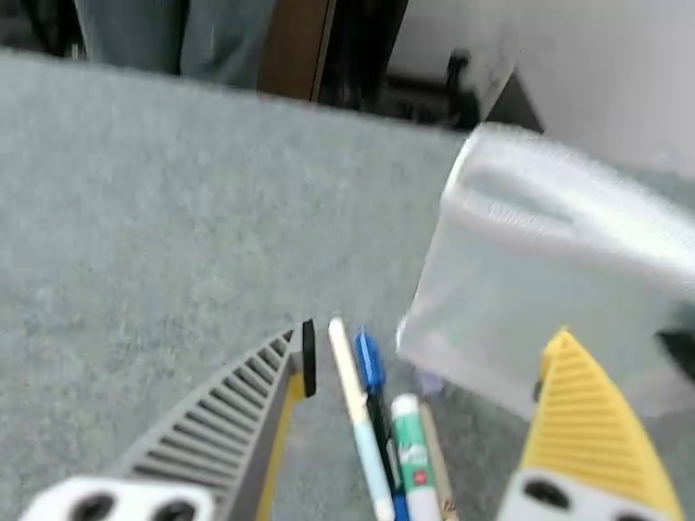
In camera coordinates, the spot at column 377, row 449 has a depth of thirty-one centimetres.
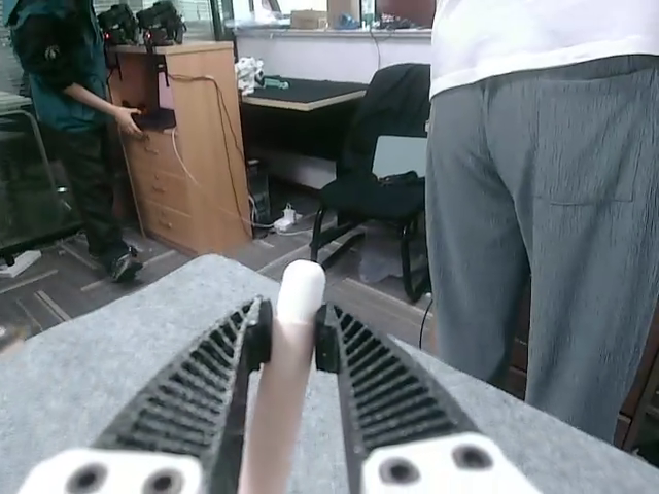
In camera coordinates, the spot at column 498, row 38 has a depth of fifty-five centimetres.
